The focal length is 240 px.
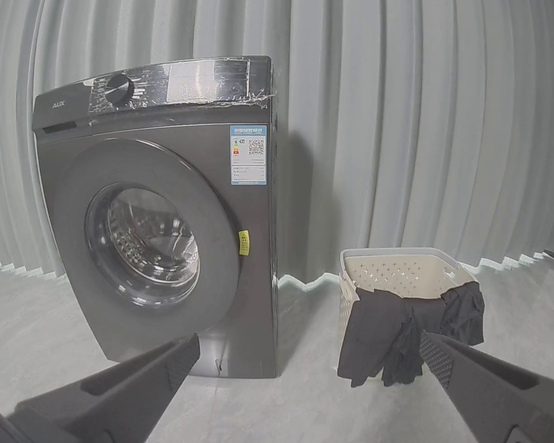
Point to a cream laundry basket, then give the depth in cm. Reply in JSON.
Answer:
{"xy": [395, 270], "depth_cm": 74.6}

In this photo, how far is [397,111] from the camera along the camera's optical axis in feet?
2.927

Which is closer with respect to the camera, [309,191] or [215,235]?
[215,235]

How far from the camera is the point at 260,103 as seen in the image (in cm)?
38.9

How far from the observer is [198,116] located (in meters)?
0.405

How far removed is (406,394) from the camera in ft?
1.811

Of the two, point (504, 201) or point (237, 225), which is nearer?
point (237, 225)

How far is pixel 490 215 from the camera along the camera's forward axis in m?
1.016

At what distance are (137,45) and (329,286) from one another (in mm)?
1407

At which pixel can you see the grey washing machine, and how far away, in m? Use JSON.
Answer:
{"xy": [168, 215], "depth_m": 0.536}

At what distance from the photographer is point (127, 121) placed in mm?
407

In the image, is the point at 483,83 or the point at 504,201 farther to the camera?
the point at 504,201

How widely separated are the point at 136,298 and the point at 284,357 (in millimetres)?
502

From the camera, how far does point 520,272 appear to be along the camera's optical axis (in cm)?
104.2

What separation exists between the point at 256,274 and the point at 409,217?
921 millimetres

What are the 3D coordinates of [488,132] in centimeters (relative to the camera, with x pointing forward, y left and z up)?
(91.8, -111.6, 48.2)

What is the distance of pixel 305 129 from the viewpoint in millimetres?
920

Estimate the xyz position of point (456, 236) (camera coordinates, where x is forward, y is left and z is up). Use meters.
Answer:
(1.053, -0.951, -0.084)

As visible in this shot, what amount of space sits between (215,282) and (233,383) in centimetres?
40.7
